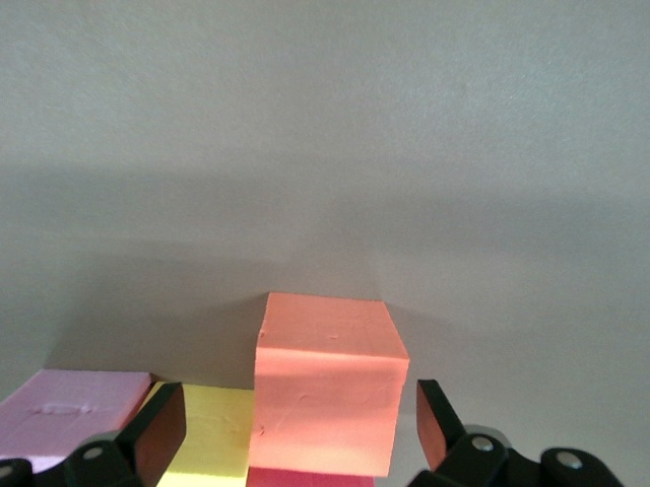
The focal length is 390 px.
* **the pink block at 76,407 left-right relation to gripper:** left
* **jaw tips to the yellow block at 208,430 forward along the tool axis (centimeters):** 2.1
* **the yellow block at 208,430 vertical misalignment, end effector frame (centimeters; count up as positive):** -3.2
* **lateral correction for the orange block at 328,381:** right
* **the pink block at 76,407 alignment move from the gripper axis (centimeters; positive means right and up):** -11.2, -2.3
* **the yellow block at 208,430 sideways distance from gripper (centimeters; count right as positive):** -4.6
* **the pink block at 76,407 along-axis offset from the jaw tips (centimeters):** 2.6
